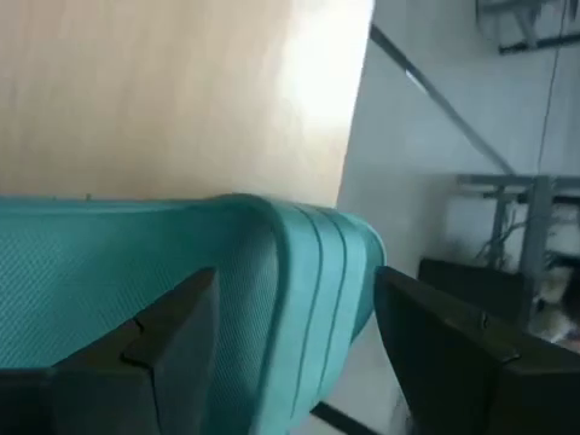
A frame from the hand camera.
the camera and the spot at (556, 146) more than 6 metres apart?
No

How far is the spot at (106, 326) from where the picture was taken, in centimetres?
12.0 centimetres

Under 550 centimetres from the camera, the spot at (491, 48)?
Yes

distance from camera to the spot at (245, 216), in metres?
0.142 metres

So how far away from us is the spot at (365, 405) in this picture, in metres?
2.199 metres

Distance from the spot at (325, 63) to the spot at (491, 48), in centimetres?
324.4 centimetres

